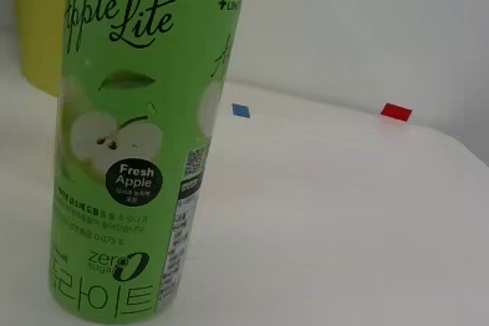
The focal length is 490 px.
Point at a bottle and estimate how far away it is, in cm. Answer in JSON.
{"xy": [153, 3], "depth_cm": 15.8}
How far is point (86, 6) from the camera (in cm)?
16.2
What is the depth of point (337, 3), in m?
0.592
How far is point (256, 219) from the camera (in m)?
0.353
